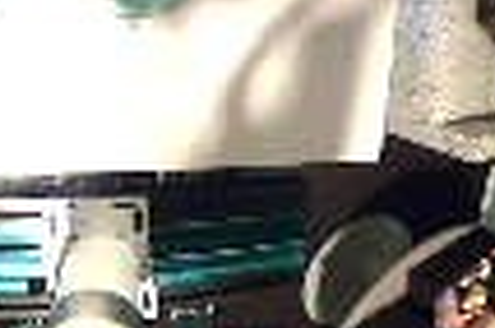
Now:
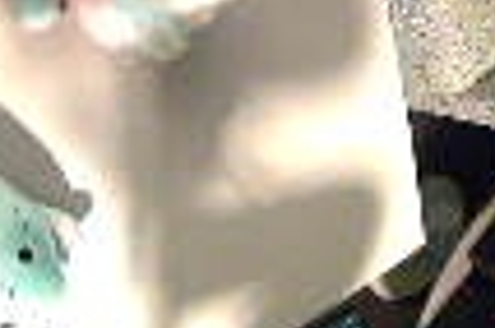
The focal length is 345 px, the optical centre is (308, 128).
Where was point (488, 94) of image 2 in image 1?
[459, 131]
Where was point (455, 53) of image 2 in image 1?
[439, 92]
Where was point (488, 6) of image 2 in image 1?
[478, 65]
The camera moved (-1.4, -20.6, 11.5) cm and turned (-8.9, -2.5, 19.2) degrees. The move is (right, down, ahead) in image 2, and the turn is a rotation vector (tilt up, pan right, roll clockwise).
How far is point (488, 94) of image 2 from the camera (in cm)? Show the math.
Same point in image 1: (459, 131)
Lens distortion: too large to triangulate
Estimated depth ≈ 79.7 cm
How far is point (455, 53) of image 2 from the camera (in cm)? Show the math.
Same point in image 1: (439, 92)
Lens distortion: too large to triangulate
Estimated depth ≈ 79.3 cm
